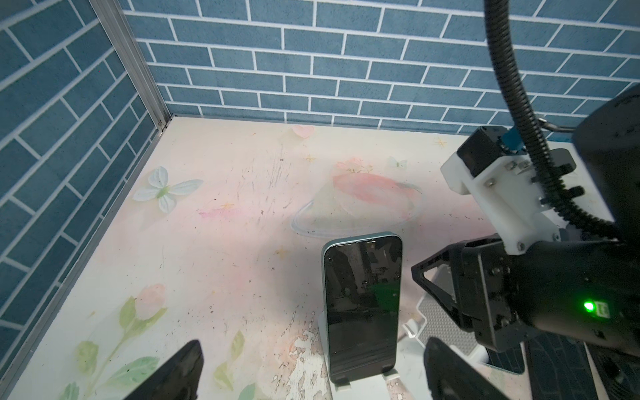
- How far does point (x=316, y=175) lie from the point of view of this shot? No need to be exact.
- 47 cm
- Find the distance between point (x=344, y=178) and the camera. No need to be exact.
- 47 cm
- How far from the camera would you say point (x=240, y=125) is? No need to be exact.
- 55 cm
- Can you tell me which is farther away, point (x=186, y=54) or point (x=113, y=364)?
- Point (x=186, y=54)
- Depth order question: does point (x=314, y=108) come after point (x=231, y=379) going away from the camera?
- Yep
